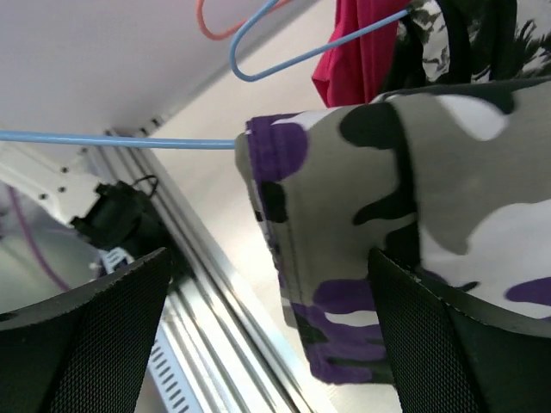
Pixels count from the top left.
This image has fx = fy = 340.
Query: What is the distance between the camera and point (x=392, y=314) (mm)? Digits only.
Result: 119
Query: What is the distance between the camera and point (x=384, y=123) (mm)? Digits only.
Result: 112
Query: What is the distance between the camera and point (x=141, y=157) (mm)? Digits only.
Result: 639
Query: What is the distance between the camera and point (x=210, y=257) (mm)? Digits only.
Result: 496
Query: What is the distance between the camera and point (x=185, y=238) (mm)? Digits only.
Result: 524
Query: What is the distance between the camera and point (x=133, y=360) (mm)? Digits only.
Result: 110
